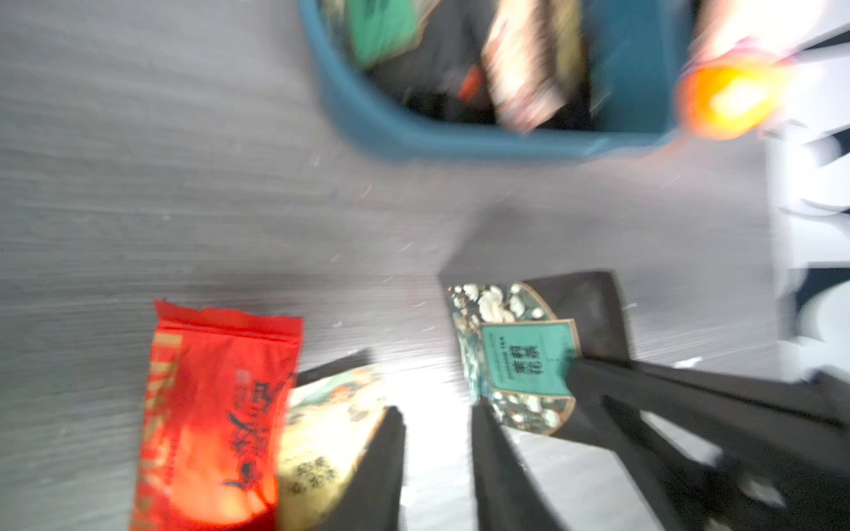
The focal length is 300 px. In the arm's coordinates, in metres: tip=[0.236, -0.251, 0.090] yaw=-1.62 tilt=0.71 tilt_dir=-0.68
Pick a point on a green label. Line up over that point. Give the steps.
Green label: at (529, 351)
Spot straight below the gripper: (367, 367)
Error right in the picture ≈ 0.061 m
Error up in the picture ≈ 0.012 m
Picture right, in the arm's axes = (cos(yaw), sin(yaw)) = (cos(-1.62), sin(-1.62)) = (-0.049, -0.999)
Picture up, in the arm's axes = (-sin(yaw), cos(yaw)) = (0.999, -0.049)
Move = error right · picture right + error up · picture up = 0.061 · (-0.049, -0.999) + 0.012 · (0.999, -0.049) = (0.009, -0.062) m
Target = tip + move = (0.236, -0.251) + (0.009, -0.062) = (0.245, -0.313) m
Length of the move = √(0.009² + (-0.062)²) = 0.063 m
Already lined up (within 0.02 m)? 0.063 ≥ 0.02, so no
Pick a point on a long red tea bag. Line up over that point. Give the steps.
Long red tea bag: at (222, 355)
Spot straight below the gripper: (367, 367)
Error right in the picture ≈ -0.064 m
Error up in the picture ≈ 0.016 m
Picture right, in the arm's axes = (cos(yaw), sin(yaw)) = (cos(-1.62), sin(-1.62)) = (-0.049, -0.999)
Picture up, in the arm's axes = (-sin(yaw), cos(yaw)) = (0.999, -0.049)
Move = error right · picture right + error up · picture up = -0.064 · (-0.049, -0.999) + 0.016 · (0.999, -0.049) = (0.019, 0.063) m
Target = tip + move = (0.236, -0.251) + (0.019, 0.063) = (0.255, -0.188) m
Length of the move = √(0.019² + 0.063²) = 0.066 m
Already lined up (within 0.02 m)? 0.066 ≥ 0.02, so no
